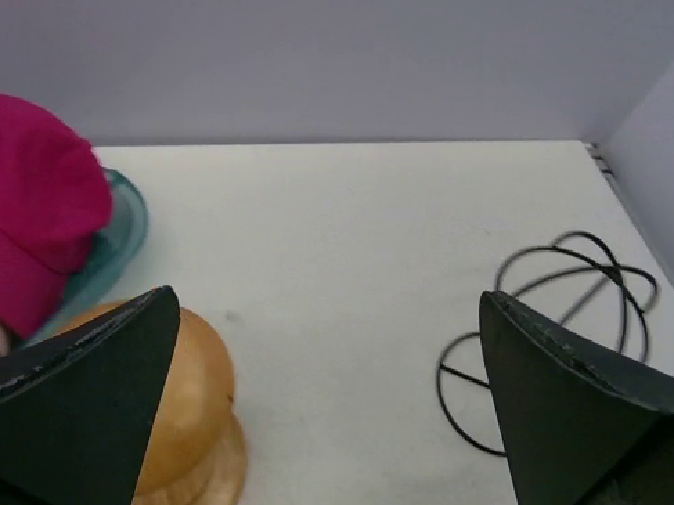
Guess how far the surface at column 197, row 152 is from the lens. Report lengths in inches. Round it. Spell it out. twenty-eight inches
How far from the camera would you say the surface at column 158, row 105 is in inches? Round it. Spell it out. twenty-six inches
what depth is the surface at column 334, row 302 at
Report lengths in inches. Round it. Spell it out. twenty-five inches
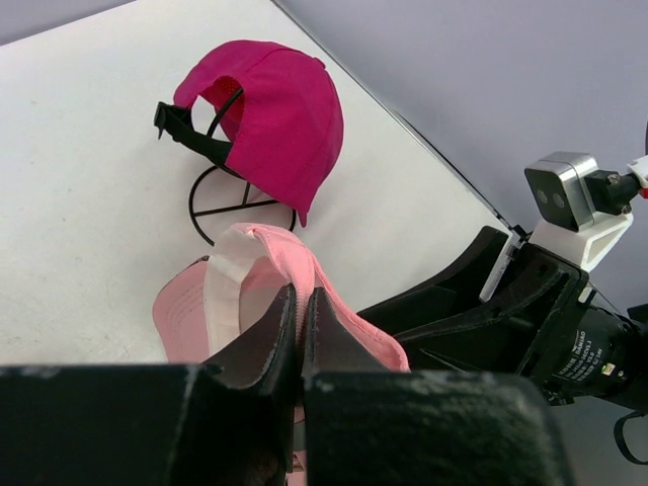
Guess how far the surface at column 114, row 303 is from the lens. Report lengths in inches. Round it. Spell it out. seventeen inches
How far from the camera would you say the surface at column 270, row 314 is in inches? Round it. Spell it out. four inches
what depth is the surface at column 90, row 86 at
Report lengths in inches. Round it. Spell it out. twenty-one inches
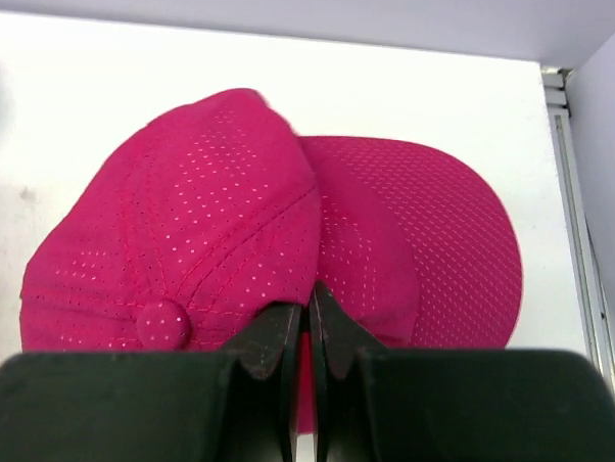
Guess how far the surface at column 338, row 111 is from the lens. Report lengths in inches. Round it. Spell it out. twenty inches
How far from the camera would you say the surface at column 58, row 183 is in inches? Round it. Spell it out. eighteen inches
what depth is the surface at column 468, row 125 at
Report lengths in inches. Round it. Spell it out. twenty inches
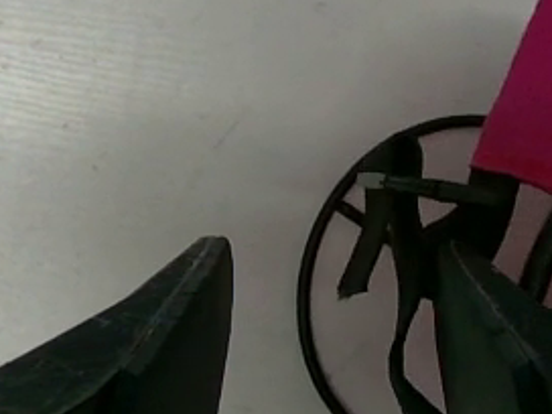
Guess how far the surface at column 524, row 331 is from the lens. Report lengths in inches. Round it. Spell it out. four inches
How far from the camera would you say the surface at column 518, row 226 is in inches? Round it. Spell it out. thirteen inches
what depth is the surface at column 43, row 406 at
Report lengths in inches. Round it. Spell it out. three inches
